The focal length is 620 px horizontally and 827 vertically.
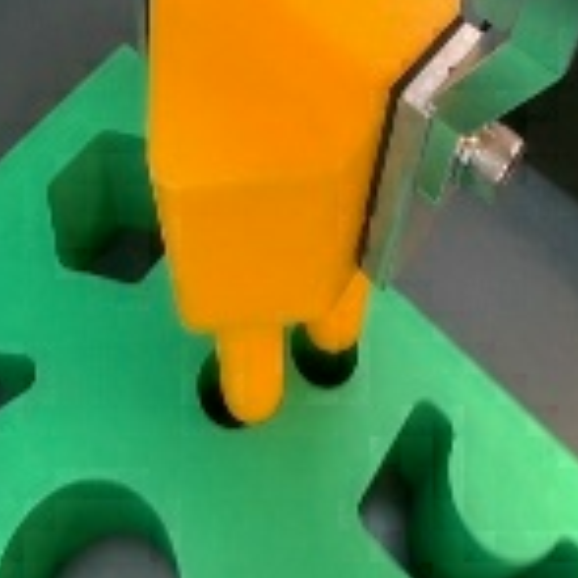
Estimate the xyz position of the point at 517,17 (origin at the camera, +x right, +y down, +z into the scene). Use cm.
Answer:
(3.4, -3.0, 9.4)

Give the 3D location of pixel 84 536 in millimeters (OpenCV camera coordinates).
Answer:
(-71, 64, 210)

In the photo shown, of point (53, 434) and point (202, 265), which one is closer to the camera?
point (202, 265)

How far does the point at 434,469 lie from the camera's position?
0.689 feet

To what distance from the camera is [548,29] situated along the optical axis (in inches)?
3.62

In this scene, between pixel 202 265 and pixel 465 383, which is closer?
pixel 202 265

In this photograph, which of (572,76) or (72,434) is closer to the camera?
(72,434)

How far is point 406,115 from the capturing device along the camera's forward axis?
105mm

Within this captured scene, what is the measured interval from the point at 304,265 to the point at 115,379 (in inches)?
3.78

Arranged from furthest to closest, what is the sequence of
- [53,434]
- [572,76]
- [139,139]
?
1. [572,76]
2. [139,139]
3. [53,434]

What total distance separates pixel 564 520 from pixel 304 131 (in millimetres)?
134

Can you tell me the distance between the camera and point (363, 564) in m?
0.178

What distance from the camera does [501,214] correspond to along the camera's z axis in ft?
0.961

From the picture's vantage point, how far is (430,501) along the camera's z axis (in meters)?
0.211

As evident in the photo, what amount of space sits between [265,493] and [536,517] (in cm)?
7.9

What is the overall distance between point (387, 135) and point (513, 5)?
0.026 m

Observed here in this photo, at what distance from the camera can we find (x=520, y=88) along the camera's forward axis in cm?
9.8

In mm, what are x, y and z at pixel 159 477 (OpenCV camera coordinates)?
(-39, 42, 181)

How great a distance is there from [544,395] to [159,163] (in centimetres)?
20.6

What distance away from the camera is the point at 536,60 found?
0.095 metres

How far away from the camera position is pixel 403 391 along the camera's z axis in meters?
0.200

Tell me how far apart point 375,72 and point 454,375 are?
113 mm

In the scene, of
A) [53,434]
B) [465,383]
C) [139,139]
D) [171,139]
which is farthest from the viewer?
[139,139]
